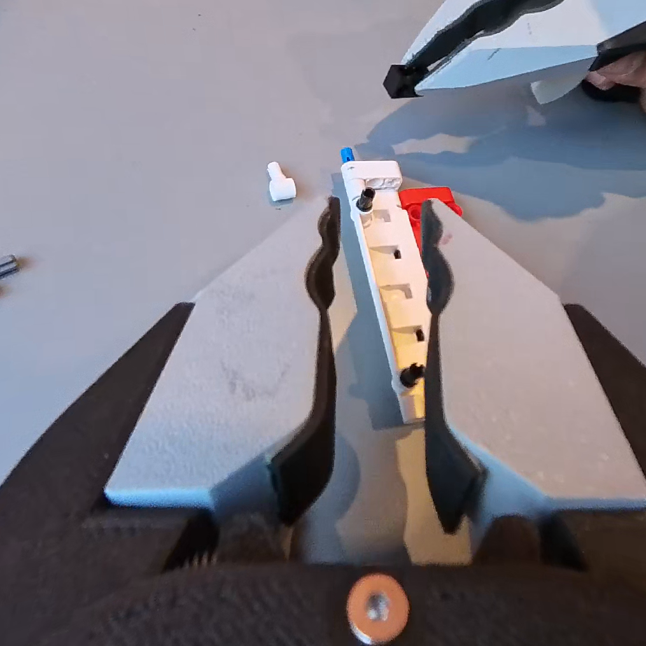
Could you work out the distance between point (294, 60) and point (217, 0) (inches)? About 1.8 inches.
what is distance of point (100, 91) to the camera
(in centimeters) Maybe 19.7 centimeters.
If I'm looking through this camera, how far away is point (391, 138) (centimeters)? The depth is 21.6 centimeters.
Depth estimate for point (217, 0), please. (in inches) Roughly 8.9 inches.
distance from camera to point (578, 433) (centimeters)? The depth is 7.0 centimeters.
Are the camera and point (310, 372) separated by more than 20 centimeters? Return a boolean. False
